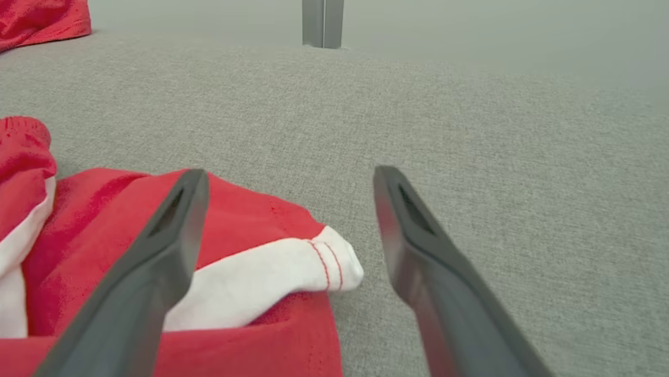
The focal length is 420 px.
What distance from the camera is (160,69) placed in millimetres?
356

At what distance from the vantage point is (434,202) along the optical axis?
243 mm

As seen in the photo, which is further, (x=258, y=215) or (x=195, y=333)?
(x=258, y=215)

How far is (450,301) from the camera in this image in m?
0.076

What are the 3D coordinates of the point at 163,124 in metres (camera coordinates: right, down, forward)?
(-0.123, -0.046, 0.286)

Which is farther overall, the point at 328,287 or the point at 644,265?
the point at 644,265

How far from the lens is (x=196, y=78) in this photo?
344 mm

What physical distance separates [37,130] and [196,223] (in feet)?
0.606

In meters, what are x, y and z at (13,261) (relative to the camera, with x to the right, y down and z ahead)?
(-0.122, 0.029, 0.146)

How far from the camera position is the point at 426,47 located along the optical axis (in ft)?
2.300

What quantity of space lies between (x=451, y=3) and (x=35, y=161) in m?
0.632

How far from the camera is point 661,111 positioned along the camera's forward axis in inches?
13.64

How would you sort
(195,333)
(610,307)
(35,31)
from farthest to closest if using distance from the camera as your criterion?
(35,31) → (610,307) → (195,333)

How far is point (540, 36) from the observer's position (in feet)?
2.162

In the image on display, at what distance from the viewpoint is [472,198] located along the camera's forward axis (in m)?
0.247

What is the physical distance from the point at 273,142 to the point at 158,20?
0.660 metres

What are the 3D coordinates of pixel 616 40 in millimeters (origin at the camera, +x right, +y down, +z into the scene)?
(409, -218, 642)

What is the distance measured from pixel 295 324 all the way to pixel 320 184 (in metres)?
0.109

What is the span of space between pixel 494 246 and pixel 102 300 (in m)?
0.196

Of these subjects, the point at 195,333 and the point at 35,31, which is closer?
the point at 195,333

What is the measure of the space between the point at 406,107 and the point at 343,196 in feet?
0.379

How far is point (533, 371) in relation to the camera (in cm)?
6.5

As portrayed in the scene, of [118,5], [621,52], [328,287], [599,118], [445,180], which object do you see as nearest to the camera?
[328,287]
